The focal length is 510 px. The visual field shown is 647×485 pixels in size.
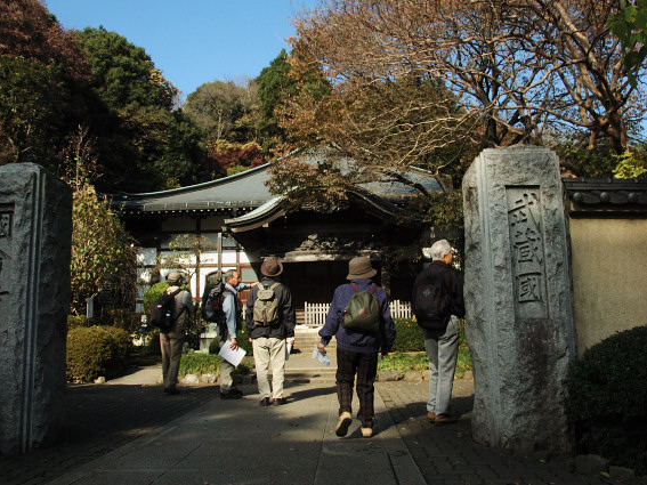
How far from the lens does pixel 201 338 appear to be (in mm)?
13644

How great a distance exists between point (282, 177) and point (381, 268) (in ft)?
17.8

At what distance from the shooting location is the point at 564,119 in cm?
985

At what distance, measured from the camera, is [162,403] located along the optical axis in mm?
7584

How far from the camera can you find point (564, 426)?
431 centimetres

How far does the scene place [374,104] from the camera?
1178cm

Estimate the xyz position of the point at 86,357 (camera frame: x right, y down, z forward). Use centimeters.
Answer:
(-469, 228, 1016)

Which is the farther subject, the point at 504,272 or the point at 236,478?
the point at 504,272

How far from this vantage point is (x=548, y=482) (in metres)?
3.71

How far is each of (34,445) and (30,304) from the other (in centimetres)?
129

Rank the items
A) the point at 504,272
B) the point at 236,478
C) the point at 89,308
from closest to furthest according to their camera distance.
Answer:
1. the point at 236,478
2. the point at 504,272
3. the point at 89,308

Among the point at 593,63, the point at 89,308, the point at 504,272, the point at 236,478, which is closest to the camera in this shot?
the point at 236,478

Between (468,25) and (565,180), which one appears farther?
(468,25)

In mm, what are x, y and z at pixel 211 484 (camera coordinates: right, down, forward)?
(-787, 1703, 3614)

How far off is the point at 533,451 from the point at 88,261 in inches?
473

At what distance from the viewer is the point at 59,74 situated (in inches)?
746

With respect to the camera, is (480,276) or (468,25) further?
(468,25)

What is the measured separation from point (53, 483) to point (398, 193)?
1412 centimetres

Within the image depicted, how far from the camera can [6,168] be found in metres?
4.99

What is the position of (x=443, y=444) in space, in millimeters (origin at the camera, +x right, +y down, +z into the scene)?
(1093, 1842, 4670)

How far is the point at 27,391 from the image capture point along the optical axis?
4.72 meters

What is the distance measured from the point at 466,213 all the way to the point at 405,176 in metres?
11.0

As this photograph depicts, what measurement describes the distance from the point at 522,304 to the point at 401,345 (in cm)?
916
